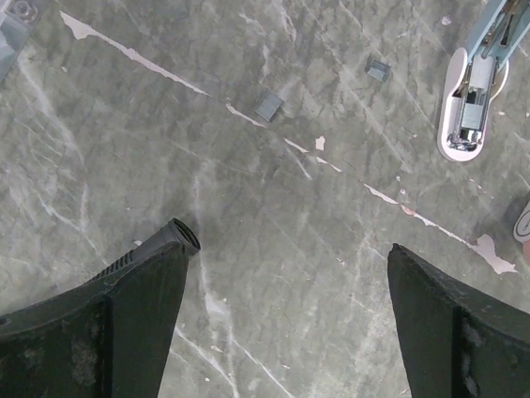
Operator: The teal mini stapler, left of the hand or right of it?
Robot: Confirmed: right.
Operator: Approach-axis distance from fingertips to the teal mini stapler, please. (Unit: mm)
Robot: 132 mm forward.
